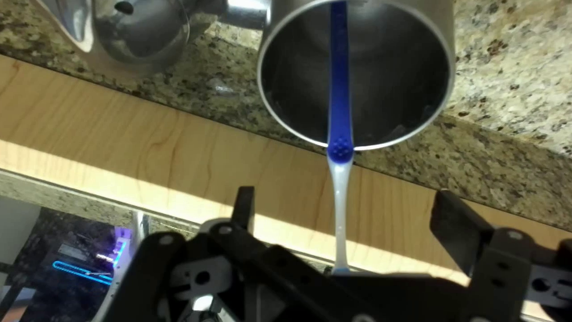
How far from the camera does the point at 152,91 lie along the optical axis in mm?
223

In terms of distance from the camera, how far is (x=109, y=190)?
183 millimetres

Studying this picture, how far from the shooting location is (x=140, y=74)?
16.4cm

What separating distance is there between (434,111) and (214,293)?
0.361 feet

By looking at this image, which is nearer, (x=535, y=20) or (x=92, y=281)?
(x=535, y=20)

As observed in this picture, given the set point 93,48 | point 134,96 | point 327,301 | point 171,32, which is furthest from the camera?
point 134,96

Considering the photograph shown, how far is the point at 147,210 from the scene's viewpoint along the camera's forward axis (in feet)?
0.621

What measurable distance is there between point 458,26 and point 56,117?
9.98 inches

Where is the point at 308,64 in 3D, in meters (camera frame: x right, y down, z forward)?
(0.013, -0.057, 0.191)

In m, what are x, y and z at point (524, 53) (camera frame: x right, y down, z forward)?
(0.159, -0.073, 0.219)

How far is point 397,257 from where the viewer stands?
0.196 meters

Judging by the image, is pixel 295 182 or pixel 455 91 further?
pixel 455 91

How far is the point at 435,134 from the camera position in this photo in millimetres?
257

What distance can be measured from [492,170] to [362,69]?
146 millimetres

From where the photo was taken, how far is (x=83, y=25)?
0.117m

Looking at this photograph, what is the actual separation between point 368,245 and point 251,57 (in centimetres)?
17.2

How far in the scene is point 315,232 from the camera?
190mm
